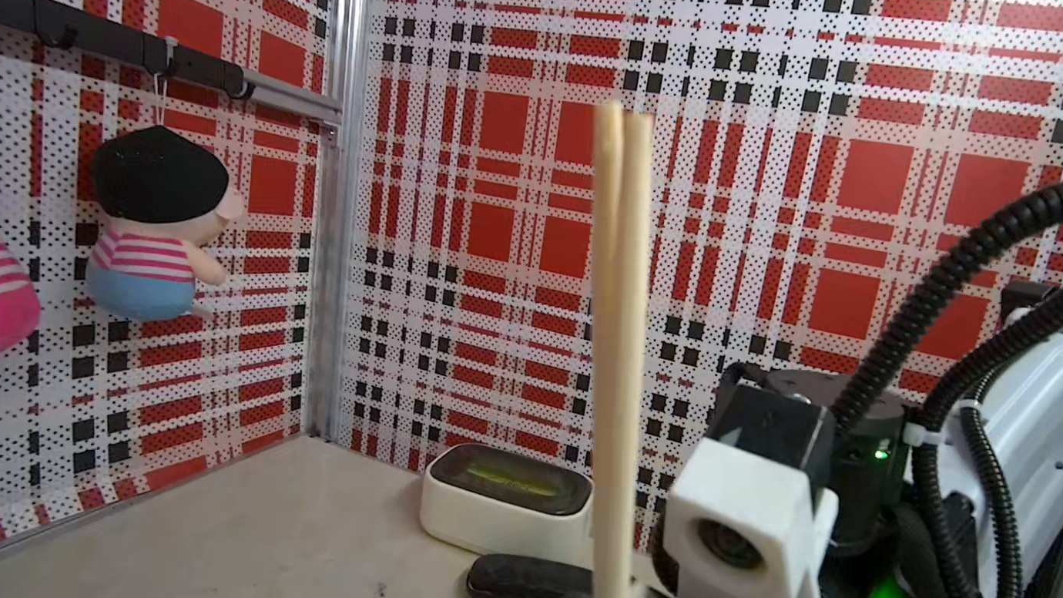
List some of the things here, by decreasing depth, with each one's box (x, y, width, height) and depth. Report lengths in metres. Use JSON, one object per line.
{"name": "white digital clock", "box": [420, 443, 172, 123], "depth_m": 0.565}
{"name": "plush doll", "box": [86, 126, 159, 195], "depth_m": 0.484}

